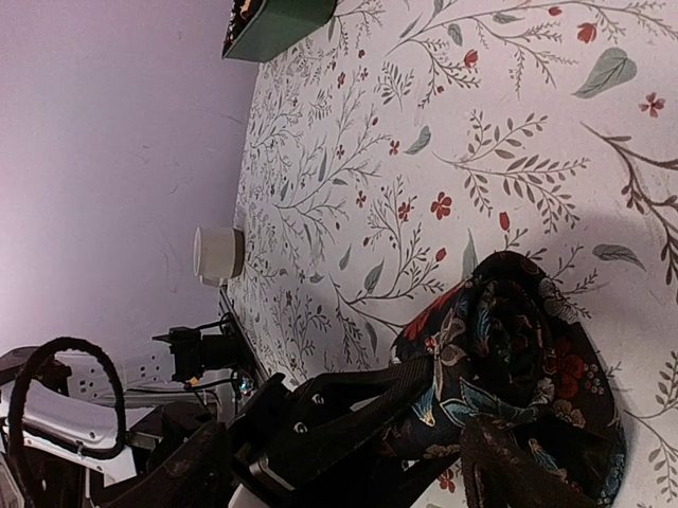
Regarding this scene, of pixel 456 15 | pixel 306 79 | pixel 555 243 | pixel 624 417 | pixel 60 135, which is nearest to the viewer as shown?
pixel 624 417

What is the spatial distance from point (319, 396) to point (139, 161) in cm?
68.1

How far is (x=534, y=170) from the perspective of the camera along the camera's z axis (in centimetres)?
15.3

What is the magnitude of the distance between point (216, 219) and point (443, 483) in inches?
27.51

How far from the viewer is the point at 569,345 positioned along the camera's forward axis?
0.127m

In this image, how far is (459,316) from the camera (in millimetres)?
114

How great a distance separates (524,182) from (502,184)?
1.4cm

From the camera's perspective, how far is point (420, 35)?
0.228 metres

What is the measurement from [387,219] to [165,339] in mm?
434

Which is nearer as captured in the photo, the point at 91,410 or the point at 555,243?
the point at 555,243

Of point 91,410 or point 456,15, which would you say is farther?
point 91,410

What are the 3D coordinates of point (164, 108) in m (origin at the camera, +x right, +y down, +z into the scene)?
(-0.361, -0.294, 0.643)

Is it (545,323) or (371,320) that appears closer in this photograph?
(545,323)

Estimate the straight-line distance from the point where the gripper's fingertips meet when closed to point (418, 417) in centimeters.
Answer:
3.6

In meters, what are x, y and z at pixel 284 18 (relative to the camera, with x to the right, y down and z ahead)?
(-0.064, -0.269, 0.354)

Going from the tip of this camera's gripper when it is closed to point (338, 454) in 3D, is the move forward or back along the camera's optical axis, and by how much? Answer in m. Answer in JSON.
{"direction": "forward", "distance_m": 0.033}

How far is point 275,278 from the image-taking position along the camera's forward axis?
0.466 m

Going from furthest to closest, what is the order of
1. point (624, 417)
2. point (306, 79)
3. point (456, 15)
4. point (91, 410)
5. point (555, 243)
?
point (306, 79) > point (91, 410) > point (456, 15) > point (555, 243) > point (624, 417)

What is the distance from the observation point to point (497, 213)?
173 mm

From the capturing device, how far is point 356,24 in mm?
311

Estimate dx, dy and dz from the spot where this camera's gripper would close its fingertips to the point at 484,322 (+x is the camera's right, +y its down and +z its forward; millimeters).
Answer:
(48, -28, 23)

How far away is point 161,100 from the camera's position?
63.5cm

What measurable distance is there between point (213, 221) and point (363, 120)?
0.555 m

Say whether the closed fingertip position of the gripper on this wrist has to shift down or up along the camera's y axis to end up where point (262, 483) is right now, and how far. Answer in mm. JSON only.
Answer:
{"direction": "down", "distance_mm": 53}

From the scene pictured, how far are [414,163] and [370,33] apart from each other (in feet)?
0.500

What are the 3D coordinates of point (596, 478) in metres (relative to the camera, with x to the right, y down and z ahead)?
(0.102, 0.090, 0.098)

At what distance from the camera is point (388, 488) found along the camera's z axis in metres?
0.133
